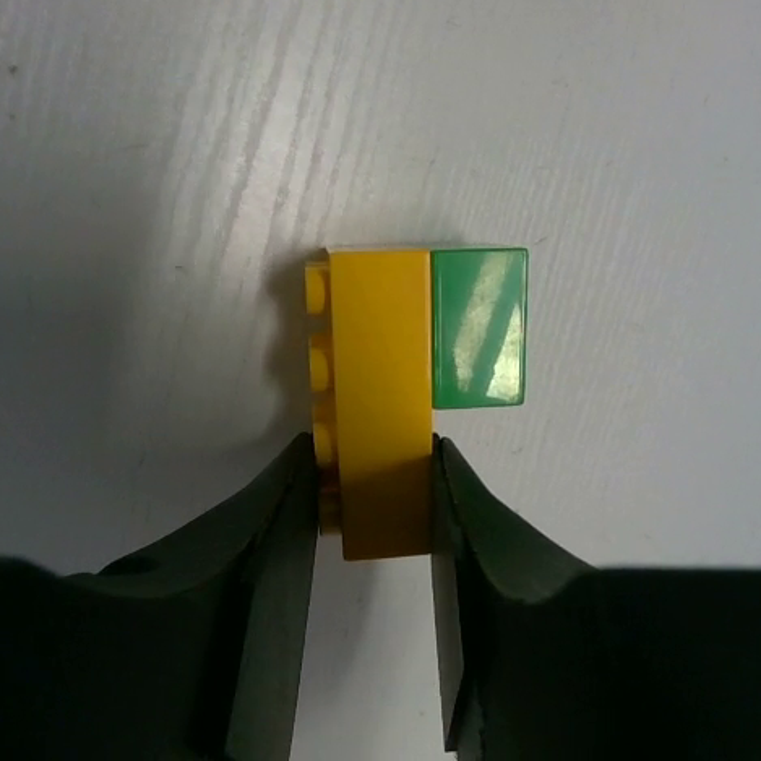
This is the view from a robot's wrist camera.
Would the gripper, opening to 1 cm, be too small for the yellow lego at <372, 362>?
Yes.
For the square green brick at <479, 283> to reach the location of the yellow lego at <372, 362>, what distances along the camera's left/right, up/down and forward/back are needed? [centimetres]
2.1 cm to the left, then 1.6 cm down, then 0.2 cm back.
